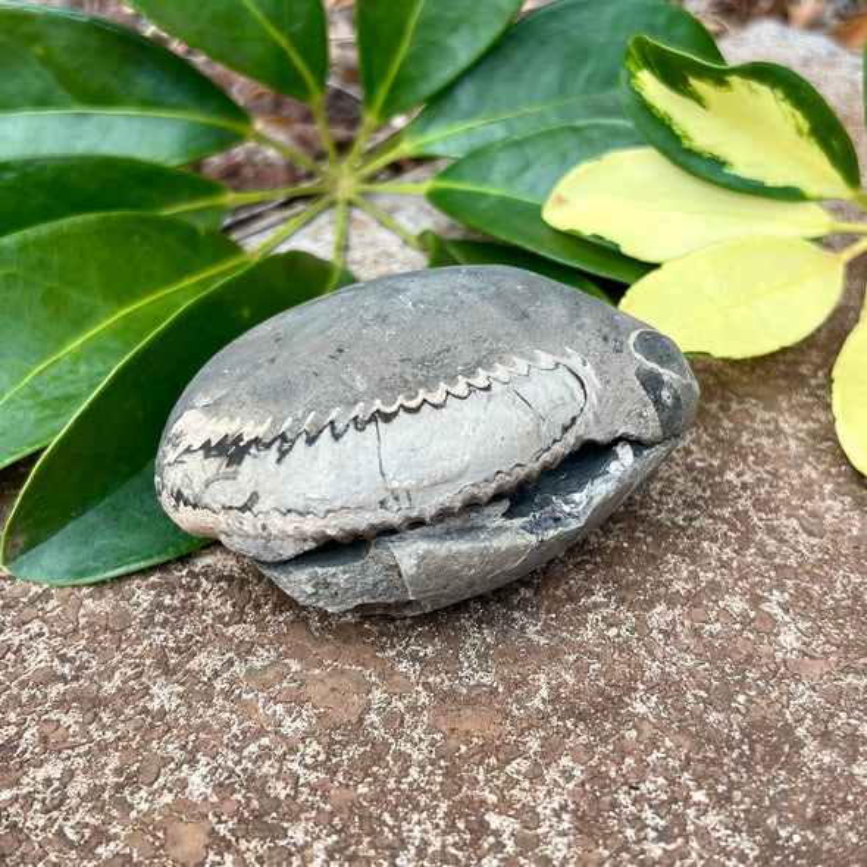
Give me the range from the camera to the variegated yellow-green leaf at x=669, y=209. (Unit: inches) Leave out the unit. 13.8
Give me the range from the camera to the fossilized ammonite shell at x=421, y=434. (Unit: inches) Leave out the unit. 11.2
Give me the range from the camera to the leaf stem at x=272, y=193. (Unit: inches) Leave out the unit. 15.3
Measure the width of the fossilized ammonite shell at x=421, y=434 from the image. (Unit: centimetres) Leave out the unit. 6.3
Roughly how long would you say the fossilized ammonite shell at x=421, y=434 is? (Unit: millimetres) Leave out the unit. 105
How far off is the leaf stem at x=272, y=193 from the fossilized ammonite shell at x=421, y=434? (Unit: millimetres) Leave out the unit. 126
